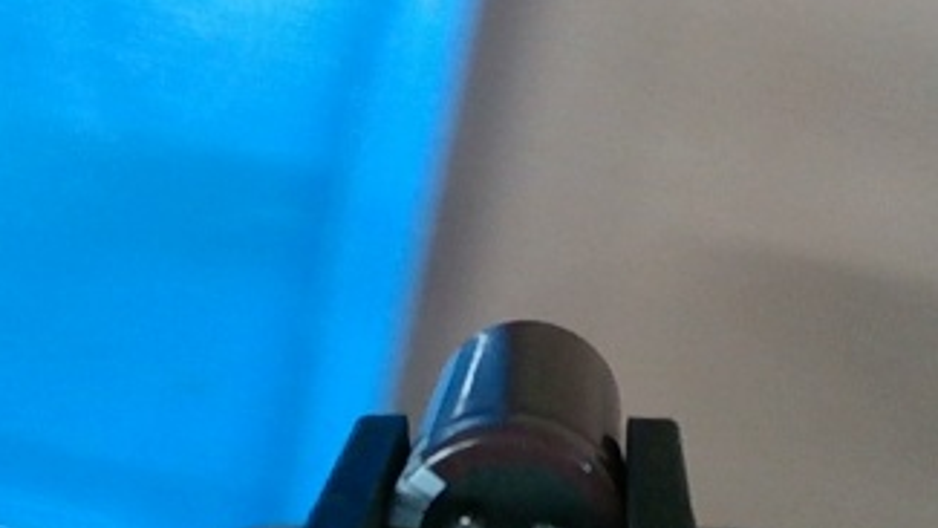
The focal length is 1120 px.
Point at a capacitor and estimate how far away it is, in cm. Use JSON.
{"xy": [518, 411], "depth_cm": 14.2}
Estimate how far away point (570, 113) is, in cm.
29.2
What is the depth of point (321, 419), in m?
0.281
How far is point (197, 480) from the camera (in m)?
0.308
